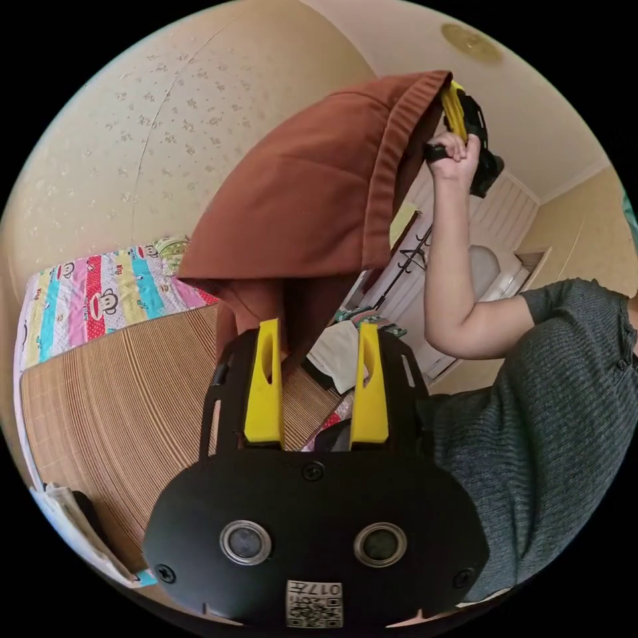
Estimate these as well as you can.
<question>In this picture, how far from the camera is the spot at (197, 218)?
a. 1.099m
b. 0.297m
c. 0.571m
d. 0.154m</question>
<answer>a</answer>
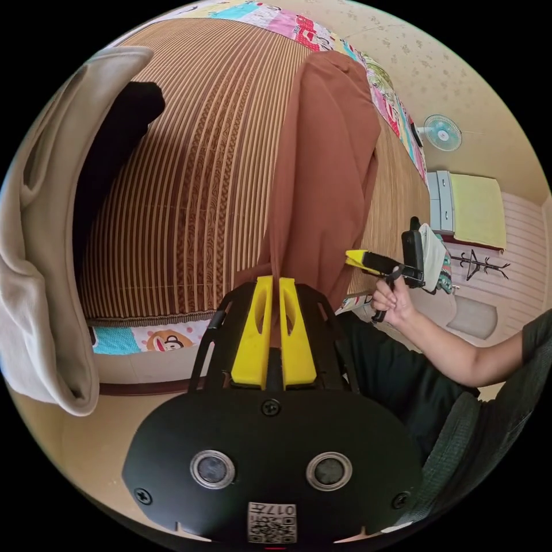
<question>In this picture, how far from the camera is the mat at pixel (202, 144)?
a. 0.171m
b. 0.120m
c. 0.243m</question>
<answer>a</answer>
